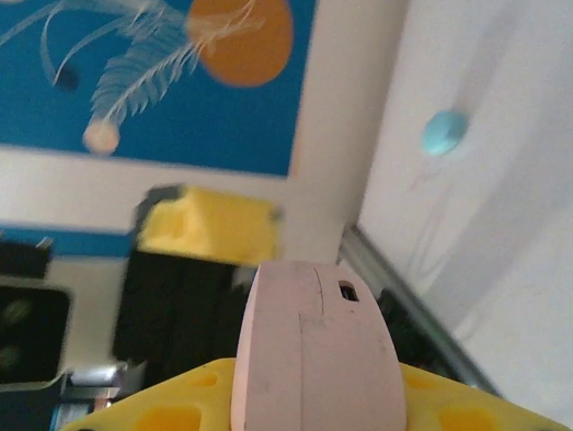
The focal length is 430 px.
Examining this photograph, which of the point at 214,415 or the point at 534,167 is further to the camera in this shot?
the point at 534,167

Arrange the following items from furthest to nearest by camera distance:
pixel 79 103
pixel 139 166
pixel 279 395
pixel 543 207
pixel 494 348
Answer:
pixel 139 166, pixel 79 103, pixel 494 348, pixel 543 207, pixel 279 395

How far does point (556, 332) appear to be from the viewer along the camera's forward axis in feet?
1.100

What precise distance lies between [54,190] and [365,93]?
534mm

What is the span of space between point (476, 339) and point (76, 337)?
38.0 cm

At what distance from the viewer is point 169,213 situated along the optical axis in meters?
0.163

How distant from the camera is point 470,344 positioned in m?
0.436

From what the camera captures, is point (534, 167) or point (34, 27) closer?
point (534, 167)

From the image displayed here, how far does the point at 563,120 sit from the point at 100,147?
0.628 m

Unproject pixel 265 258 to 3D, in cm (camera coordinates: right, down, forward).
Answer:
(-0.7, 1.6, 15.6)

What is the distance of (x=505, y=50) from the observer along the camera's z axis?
1.397ft

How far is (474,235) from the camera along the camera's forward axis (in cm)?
44.7

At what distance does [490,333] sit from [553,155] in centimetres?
18.0

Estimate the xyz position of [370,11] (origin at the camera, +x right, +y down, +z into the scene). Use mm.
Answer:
(136, -326, 686)

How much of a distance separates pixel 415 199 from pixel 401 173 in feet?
0.196

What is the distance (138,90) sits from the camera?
2.203 ft

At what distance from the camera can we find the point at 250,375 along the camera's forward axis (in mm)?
63

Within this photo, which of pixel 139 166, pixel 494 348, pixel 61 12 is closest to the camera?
pixel 494 348

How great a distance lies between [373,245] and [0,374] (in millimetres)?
583

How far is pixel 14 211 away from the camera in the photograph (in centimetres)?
70.3

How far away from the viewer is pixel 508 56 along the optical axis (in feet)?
1.383

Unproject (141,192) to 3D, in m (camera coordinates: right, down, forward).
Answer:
(-0.240, -0.038, 0.728)

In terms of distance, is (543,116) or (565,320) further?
(543,116)
